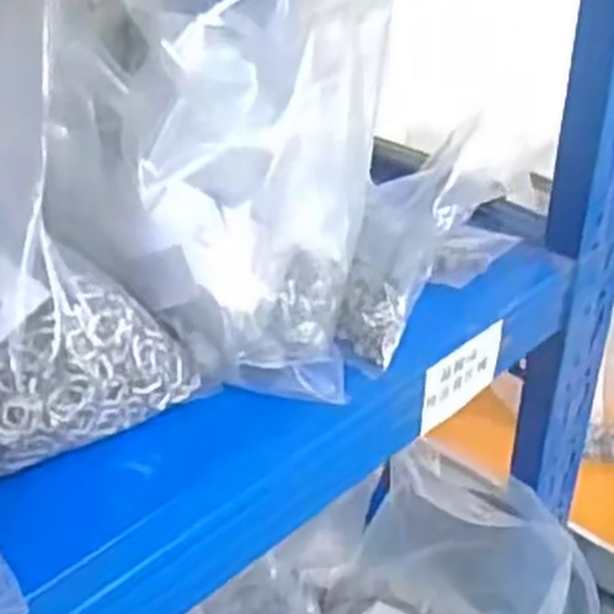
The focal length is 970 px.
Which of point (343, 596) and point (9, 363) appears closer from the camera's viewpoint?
point (9, 363)

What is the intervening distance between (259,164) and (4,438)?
0.198 m

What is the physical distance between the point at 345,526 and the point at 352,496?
3.0 centimetres

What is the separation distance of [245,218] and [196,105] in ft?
0.223

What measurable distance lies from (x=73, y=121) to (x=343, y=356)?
200 millimetres

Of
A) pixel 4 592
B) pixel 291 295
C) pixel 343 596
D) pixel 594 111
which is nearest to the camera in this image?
pixel 4 592

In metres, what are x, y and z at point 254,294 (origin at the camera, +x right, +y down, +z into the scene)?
(-0.029, -0.006, 0.542)

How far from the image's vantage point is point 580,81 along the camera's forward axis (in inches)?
24.16

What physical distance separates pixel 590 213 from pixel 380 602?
1.453 ft

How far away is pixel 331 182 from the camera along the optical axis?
0.578m

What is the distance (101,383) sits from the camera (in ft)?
1.635

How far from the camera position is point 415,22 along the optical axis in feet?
3.650

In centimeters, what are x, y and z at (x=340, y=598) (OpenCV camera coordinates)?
(3.3, 29.1, 94.6)

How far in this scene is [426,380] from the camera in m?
0.582

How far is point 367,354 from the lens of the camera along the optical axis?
57.3 cm

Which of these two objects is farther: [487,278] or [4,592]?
[487,278]

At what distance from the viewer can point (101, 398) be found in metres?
0.502

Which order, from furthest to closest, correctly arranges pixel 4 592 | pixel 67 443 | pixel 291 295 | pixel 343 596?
pixel 343 596
pixel 291 295
pixel 67 443
pixel 4 592

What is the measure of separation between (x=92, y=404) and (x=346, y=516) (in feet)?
1.624

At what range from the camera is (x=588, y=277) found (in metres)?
0.691

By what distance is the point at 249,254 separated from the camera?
54.3 centimetres

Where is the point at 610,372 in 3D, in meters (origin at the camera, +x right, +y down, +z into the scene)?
(0.322, 0.069, 1.014)

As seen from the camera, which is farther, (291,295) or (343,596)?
(343,596)
